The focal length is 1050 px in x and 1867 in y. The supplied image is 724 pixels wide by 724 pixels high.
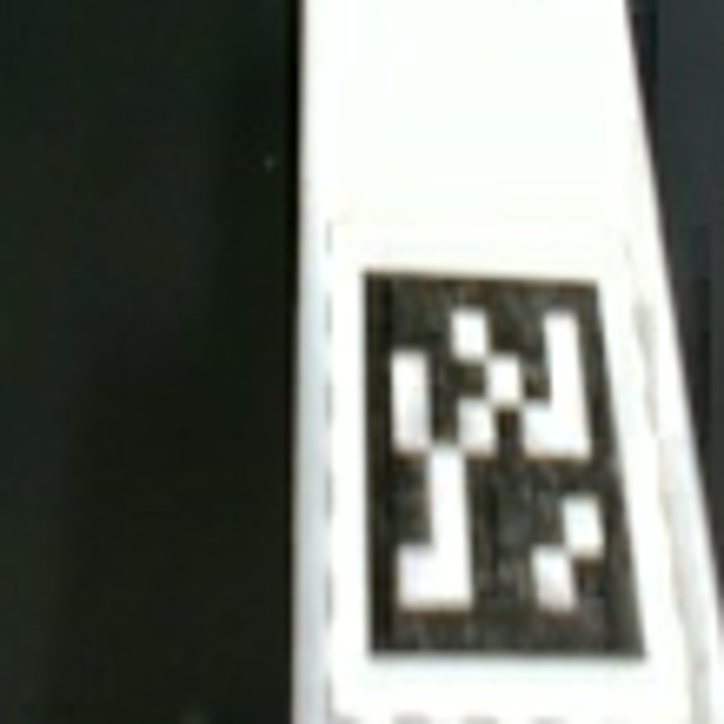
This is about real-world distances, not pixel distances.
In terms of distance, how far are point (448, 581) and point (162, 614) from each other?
43mm

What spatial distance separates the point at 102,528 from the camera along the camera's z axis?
11.2 centimetres

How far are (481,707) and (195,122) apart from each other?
2.96 inches

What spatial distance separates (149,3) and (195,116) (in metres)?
0.014

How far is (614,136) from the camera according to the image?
92 mm

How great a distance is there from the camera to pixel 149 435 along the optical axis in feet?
0.382

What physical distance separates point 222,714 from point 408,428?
3.5 cm

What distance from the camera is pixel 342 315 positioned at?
0.272 ft

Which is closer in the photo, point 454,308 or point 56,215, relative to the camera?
point 454,308

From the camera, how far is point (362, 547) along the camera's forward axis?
7.6 centimetres

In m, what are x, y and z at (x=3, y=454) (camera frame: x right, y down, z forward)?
(-0.038, 0.006, 0.115)

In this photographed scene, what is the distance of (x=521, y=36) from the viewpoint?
0.314 ft

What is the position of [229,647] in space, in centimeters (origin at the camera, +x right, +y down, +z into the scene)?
(-1.3, 1.6, 10.8)

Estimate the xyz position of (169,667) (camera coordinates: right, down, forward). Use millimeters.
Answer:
(-19, 17, 107)

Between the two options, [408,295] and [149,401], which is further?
[149,401]

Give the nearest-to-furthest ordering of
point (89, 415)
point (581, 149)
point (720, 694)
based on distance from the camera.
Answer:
1. point (720, 694)
2. point (581, 149)
3. point (89, 415)

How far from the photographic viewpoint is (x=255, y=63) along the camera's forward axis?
0.453 feet

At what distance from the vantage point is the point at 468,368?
0.082 metres

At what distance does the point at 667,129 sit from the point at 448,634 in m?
0.078

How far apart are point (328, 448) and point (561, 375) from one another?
1.9 centimetres

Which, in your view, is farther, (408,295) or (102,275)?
(102,275)

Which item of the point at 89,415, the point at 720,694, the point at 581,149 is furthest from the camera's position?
the point at 89,415

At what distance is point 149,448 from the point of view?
11.6 cm
